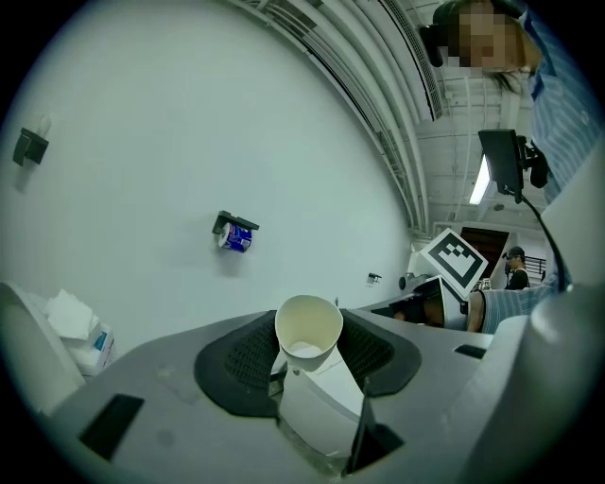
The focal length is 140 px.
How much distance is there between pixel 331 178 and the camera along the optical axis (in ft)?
3.392

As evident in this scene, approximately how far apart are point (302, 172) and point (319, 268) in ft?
2.241

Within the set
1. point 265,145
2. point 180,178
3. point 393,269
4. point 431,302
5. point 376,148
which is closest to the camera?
point 431,302

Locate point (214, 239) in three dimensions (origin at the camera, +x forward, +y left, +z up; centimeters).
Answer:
(56.7, 40.0, 0.7)

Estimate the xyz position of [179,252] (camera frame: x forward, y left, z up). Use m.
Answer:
(0.471, 0.513, -0.048)

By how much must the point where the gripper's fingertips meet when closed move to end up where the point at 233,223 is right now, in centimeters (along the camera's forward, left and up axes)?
(48.2, 32.8, 13.2)

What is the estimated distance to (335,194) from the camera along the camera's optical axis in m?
1.083

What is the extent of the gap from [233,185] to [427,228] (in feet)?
14.057

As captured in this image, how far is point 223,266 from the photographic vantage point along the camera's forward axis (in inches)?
23.78

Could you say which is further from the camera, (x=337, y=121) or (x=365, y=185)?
(x=365, y=185)

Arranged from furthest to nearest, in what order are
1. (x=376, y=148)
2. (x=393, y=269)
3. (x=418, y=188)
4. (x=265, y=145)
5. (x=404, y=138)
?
(x=393, y=269) > (x=418, y=188) > (x=376, y=148) > (x=404, y=138) > (x=265, y=145)

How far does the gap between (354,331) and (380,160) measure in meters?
2.254

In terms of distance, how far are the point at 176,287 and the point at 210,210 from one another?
366 millimetres

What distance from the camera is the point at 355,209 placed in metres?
1.319

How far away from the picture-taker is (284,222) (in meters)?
0.802

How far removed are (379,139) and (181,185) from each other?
2.098 meters

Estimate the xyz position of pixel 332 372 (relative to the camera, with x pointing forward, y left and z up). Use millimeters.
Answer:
(591, -145, -702)

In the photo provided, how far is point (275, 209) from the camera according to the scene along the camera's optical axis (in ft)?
2.481

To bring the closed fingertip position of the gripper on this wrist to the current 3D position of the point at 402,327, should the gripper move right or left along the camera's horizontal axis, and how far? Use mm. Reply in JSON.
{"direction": "right", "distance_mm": 39}

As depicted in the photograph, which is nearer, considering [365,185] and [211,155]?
[211,155]

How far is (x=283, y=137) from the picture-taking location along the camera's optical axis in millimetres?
723

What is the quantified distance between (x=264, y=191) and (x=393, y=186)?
234.9cm

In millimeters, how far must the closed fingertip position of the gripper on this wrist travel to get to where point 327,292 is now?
1130

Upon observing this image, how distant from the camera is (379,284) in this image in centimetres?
209.2

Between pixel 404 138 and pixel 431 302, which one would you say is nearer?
pixel 431 302

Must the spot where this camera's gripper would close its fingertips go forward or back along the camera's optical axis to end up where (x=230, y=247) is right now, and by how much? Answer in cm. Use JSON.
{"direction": "forward", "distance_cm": 39.8}

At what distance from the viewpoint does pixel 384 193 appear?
6.010ft
